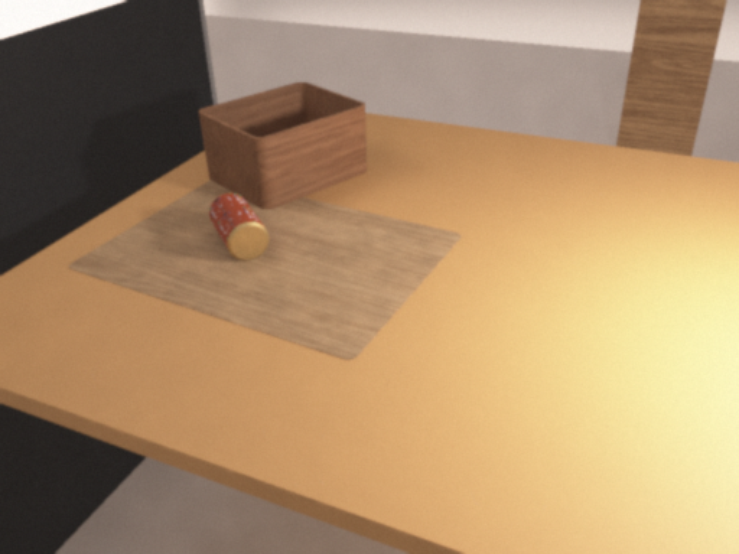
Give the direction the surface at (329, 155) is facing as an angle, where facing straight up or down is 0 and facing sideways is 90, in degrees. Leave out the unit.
90
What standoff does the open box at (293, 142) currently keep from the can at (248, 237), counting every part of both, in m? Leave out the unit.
0.058
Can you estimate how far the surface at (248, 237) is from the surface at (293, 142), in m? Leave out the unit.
0.231
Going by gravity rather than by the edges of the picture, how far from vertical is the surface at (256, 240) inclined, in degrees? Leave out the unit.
0
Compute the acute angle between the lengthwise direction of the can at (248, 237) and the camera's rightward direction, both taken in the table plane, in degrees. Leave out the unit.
65
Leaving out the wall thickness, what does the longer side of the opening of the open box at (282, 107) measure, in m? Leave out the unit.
0.235
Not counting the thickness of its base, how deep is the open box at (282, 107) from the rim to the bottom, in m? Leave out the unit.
0.126
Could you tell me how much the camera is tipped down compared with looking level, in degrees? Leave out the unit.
32
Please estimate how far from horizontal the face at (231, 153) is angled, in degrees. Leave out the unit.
90
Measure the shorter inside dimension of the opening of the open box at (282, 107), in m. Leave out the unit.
0.193
